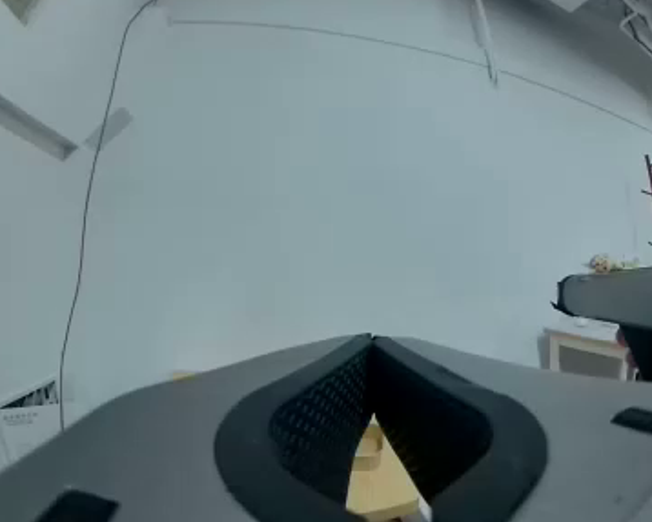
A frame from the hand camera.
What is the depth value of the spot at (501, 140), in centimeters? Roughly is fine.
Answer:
107 cm.
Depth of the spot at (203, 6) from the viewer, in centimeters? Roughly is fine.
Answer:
87 cm.
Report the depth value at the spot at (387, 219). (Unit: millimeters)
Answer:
1003 mm.
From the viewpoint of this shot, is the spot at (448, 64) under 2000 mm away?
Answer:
Yes.
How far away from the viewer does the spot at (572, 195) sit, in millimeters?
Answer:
1129 mm.
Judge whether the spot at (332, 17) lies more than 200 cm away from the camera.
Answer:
No.
